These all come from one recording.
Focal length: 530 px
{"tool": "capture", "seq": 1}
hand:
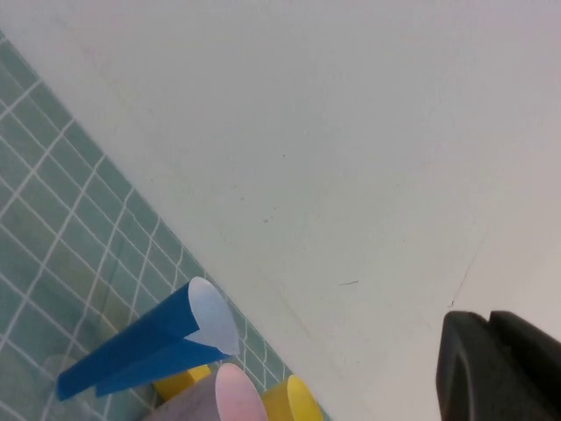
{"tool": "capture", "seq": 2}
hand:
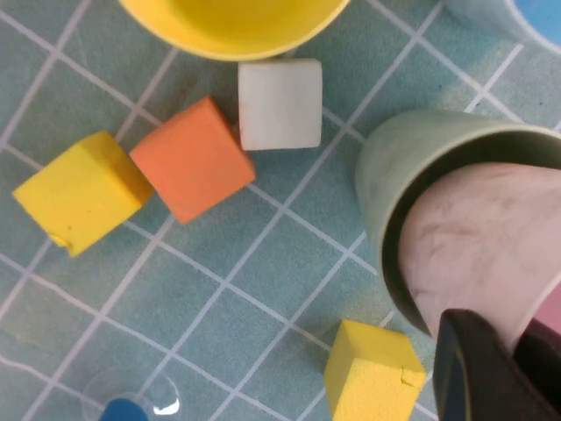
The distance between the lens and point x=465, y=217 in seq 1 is 26.4 inches.
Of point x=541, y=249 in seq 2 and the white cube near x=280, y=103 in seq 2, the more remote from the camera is the white cube near x=280, y=103 in seq 2.
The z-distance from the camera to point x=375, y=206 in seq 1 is 25.6 inches.
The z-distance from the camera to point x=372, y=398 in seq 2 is 9.6 inches.
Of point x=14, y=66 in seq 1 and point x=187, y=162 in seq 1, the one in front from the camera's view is point x=14, y=66 in seq 1.
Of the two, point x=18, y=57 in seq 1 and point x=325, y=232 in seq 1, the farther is point x=325, y=232 in seq 1.
